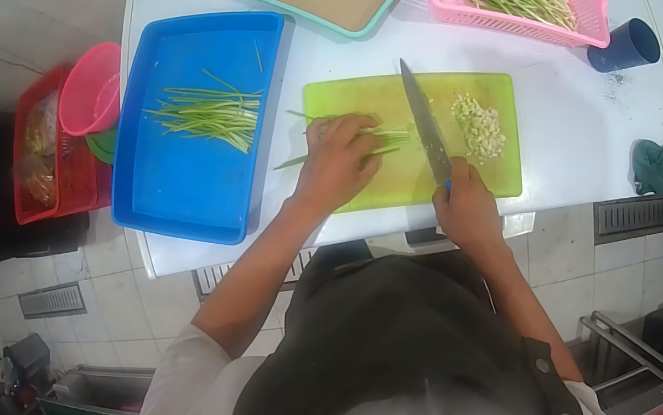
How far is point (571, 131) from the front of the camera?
0.476 m

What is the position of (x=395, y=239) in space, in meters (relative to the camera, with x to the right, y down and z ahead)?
(0.103, 0.051, 0.541)

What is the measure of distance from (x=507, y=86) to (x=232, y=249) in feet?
1.694

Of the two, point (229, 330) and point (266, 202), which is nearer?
point (229, 330)

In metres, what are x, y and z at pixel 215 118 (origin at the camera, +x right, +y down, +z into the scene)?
(-0.192, -0.147, 0.521)

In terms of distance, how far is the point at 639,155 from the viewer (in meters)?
0.438

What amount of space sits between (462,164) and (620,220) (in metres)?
1.663

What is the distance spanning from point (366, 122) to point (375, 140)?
0.123 ft

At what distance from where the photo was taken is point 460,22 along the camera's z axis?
1.503 feet

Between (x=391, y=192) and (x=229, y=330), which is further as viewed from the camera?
(x=391, y=192)

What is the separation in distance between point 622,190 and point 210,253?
0.764m

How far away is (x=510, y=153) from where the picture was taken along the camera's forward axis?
1.575 feet

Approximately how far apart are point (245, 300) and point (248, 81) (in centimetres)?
34.2

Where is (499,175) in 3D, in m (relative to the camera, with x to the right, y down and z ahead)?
(0.258, -0.055, 0.484)

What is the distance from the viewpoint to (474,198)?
0.413 m

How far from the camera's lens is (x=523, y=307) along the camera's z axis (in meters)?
0.353

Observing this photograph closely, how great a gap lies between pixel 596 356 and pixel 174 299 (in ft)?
7.624

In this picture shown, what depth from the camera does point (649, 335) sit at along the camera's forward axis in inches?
49.65

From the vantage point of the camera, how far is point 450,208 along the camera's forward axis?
42.4 centimetres

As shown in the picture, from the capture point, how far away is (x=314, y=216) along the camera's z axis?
434 millimetres
